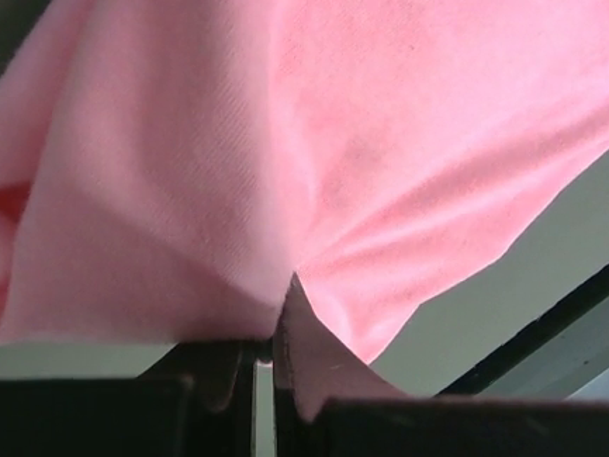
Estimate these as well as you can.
What is the distance between the spot at pixel (109,54) and the pink cloth at (367,87), measured point to point? Estimated: 6.0 centimetres.
Compute the depth of the spot at pixel (592,86) in camera coordinates. 16.5 centimetres or so.
Work out whether the pink cloth at (367,87) or the spot at pixel (279,364) is the more distant one. Probably the pink cloth at (367,87).
In this picture, how far from the camera is the spot at pixel (490,449)? About 3.2 centimetres from the camera.
